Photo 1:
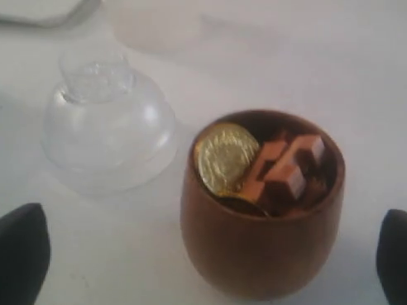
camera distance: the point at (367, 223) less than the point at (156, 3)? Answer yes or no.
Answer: Yes
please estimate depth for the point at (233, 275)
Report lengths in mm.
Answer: Approximately 172 mm
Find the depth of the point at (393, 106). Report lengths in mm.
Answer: Approximately 307 mm
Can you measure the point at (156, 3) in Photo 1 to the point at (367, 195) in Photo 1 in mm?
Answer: Approximately 229 mm
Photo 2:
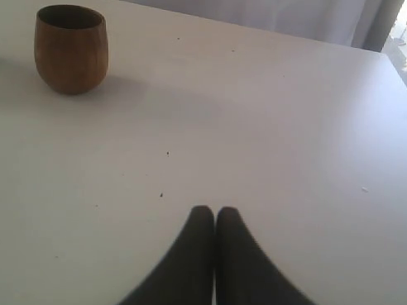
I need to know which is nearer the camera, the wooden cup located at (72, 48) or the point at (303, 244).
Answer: The point at (303, 244)
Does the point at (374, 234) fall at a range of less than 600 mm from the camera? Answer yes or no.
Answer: Yes
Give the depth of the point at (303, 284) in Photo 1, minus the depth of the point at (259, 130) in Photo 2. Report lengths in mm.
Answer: -267 mm
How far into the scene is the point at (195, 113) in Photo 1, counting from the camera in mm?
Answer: Approximately 310 mm
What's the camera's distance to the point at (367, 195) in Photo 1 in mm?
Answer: Approximately 247 mm
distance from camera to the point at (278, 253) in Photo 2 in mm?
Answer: Approximately 320 mm
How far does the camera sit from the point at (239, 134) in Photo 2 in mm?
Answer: Approximately 439 mm
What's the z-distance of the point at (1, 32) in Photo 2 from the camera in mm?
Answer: Approximately 548 mm
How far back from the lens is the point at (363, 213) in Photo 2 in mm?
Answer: Approximately 370 mm
